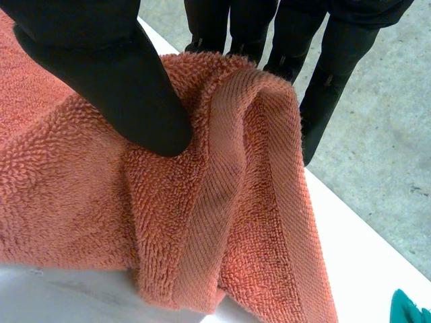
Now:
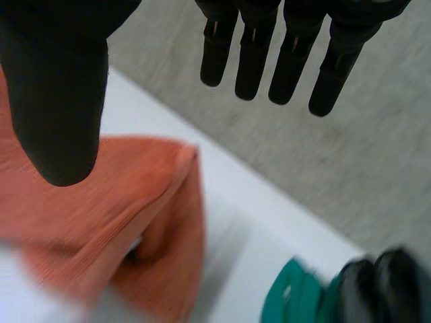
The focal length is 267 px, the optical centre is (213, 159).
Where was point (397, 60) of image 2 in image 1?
out of view
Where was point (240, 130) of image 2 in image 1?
[322, 145]
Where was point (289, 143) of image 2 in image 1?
[377, 165]
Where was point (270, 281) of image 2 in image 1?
[384, 312]
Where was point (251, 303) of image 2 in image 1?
out of view
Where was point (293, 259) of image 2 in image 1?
[400, 292]
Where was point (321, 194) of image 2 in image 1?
[407, 226]
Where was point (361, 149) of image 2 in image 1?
out of view
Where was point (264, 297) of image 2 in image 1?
out of view
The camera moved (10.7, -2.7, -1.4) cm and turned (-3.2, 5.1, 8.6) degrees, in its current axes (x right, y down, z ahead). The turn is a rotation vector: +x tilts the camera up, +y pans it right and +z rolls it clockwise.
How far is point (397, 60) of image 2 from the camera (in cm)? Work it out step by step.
Match in image 1: out of view, so can't triangulate
Depth by eye ~ 43.6 cm
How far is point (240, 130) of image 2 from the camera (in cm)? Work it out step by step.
Match in image 1: (322, 145)
Lens distortion: small
Corrected for the turn = (322, 145) rotated by (3.2, -5.1, -8.6) degrees = (292, 117)
Shift in x = 292 - 240 = 52 px
Pixels from centre = 292 - 213 = 79 px
Depth = (focal length * move right - pixels from centre * move ahead) / shift = (267 * 10.7 - 79 * (-1.4)) / 52 = (2856.9 - (-110.6)) / 52 = 2967.5 / 52 = 57.1 cm
